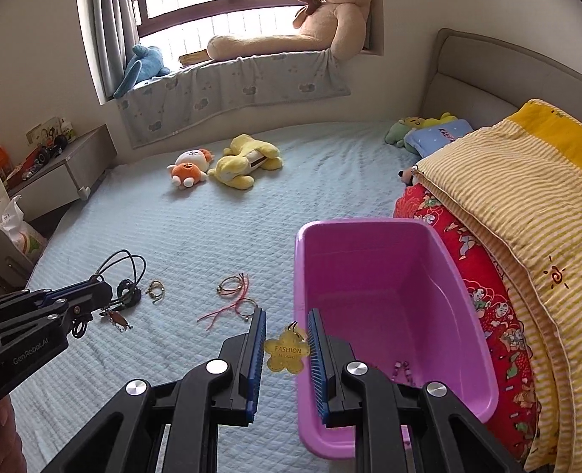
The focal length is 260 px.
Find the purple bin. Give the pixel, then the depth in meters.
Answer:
[390, 291], 0.537 meters

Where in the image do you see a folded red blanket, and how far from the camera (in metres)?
(496, 307), 0.275 metres

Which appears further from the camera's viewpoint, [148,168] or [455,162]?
[148,168]

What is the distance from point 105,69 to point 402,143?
155.5cm

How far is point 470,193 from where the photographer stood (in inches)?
13.82

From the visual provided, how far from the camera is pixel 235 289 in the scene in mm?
573

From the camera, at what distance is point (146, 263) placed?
0.647 m

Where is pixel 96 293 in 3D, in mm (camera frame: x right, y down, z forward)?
(-139, 37, 146)

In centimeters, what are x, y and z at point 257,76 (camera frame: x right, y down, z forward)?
(-15.3, -76.8, 107.5)

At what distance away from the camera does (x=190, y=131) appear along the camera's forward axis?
1.185 metres

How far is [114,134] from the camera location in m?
1.086

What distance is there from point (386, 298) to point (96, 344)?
0.695 metres

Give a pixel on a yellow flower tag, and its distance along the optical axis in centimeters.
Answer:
(286, 352), 10.9 centimeters

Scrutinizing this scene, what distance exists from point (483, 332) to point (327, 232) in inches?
11.78

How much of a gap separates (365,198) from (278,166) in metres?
0.348

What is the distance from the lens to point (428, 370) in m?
0.378

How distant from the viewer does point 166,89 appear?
1.016 metres

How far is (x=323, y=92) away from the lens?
3.834 feet

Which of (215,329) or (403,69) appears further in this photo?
(403,69)

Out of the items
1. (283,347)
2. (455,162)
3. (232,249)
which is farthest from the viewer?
(232,249)
